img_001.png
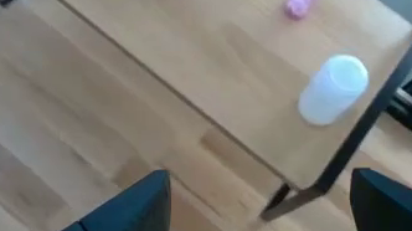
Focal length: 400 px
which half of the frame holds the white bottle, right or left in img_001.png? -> Right.
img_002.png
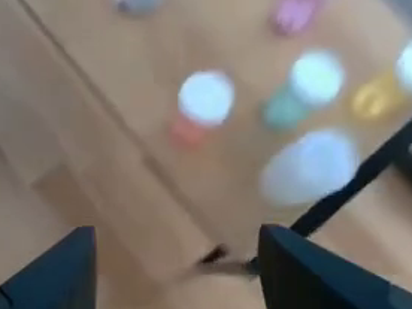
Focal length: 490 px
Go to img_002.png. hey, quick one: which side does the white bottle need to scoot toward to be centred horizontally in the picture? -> Left.
